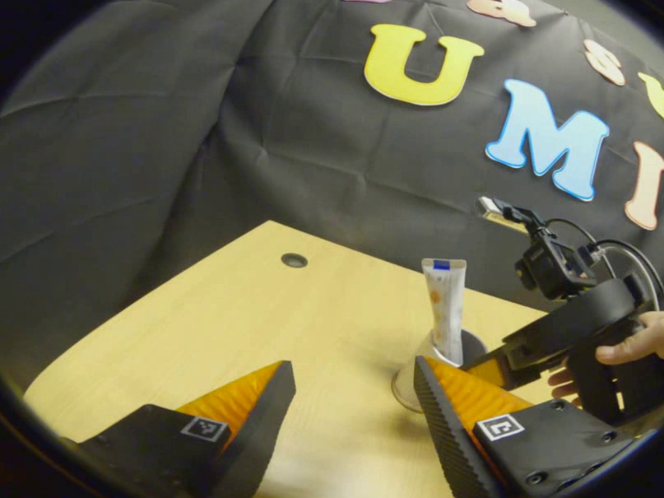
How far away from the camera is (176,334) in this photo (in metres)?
0.337

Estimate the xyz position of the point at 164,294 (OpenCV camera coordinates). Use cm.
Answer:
(-30.7, 9.3, 40.2)

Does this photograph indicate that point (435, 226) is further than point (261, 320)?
Yes

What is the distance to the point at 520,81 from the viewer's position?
517 mm

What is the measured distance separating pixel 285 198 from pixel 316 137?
259 millimetres

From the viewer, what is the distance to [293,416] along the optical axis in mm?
264

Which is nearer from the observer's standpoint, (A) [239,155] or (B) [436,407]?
(B) [436,407]

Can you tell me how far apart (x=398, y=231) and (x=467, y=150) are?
0.374 meters

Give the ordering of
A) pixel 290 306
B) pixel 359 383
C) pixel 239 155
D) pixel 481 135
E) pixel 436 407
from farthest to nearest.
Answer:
pixel 239 155, pixel 481 135, pixel 290 306, pixel 359 383, pixel 436 407

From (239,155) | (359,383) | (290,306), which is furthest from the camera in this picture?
(239,155)

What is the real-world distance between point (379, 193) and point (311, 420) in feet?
2.362

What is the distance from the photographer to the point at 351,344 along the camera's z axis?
1.358 feet

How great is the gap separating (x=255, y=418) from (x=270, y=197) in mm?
893

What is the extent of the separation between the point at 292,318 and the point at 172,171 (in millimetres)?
762

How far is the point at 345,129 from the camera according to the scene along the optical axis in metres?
0.758

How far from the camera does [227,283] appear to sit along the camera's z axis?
19.03 inches

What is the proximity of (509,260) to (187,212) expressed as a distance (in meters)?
1.255

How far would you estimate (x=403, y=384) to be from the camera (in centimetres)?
31.6

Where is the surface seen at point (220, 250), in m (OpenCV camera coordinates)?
(-0.263, 0.005, 0.584)

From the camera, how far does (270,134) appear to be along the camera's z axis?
829 mm

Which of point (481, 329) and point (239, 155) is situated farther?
point (239, 155)

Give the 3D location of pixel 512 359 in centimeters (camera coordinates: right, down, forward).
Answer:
(16.4, 11.9, 18.3)

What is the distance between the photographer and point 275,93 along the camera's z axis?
769 mm
